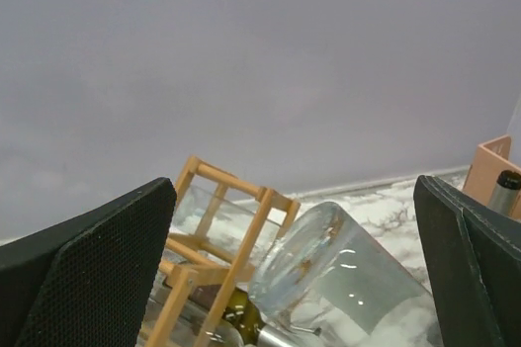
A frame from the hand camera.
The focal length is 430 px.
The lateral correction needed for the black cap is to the right.
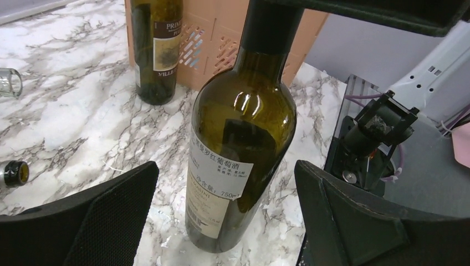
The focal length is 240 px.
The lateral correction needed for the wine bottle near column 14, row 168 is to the left.
